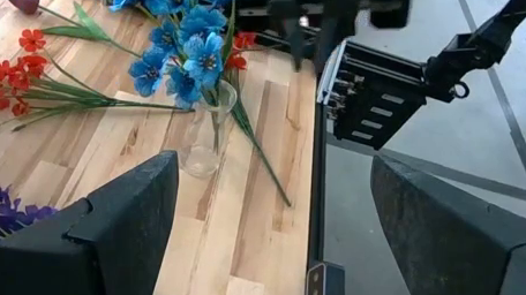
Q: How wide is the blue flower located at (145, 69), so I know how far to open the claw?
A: 2 centimeters
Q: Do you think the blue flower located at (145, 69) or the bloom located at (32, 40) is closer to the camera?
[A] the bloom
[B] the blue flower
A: [B]
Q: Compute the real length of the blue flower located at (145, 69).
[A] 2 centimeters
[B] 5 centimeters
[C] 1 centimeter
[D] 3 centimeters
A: [D]
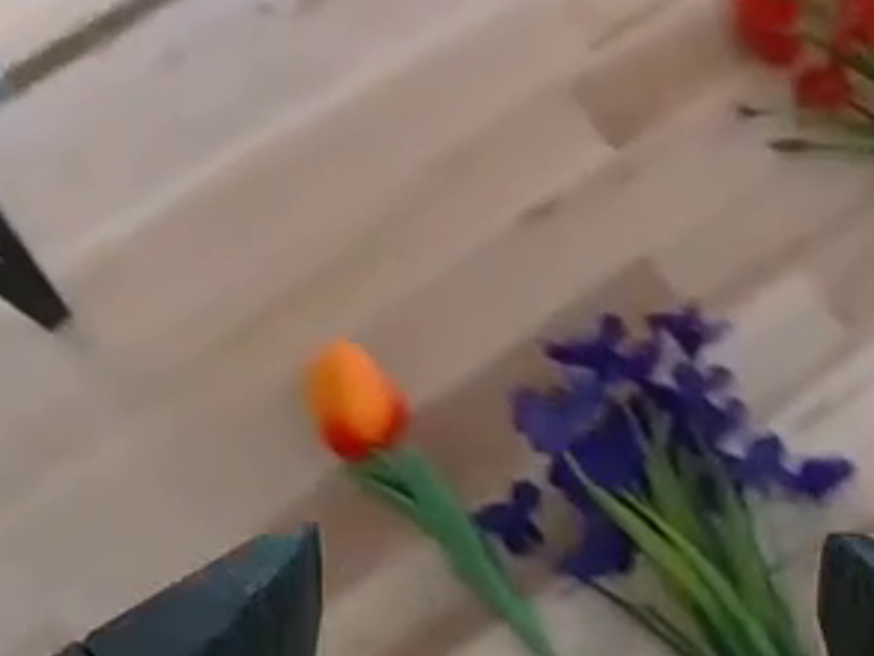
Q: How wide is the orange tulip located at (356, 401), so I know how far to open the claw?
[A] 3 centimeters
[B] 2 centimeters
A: [A]
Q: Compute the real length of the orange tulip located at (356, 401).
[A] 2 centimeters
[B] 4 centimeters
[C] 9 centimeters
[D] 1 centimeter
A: [B]
